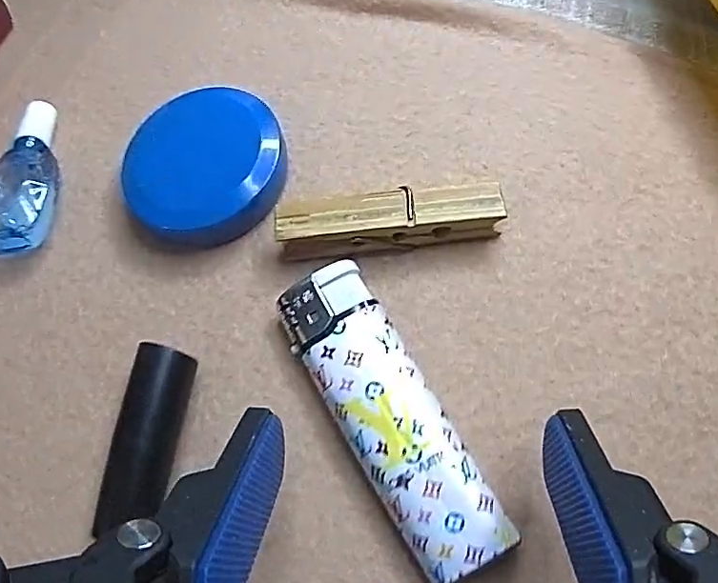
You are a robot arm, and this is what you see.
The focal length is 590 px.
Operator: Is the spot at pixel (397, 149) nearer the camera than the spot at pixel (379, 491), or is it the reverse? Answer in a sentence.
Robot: The nearer to the camera, of the spot at pixel (397, 149) and the spot at pixel (379, 491), is the spot at pixel (379, 491).
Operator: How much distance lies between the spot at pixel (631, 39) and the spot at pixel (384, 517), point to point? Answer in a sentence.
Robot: Between the spot at pixel (631, 39) and the spot at pixel (384, 517), the distance is 17.9 centimetres.
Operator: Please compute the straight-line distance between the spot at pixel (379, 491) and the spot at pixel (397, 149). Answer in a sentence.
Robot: The estimated distance from the spot at pixel (397, 149) to the spot at pixel (379, 491) is 9.8 centimetres.
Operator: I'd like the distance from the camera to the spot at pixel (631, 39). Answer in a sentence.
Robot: The camera is separated from the spot at pixel (631, 39) by 18.3 centimetres.
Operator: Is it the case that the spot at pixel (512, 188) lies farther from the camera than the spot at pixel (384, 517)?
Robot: yes
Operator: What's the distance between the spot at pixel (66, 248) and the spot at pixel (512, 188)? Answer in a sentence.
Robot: Between the spot at pixel (66, 248) and the spot at pixel (512, 188), the distance is 13.8 centimetres.
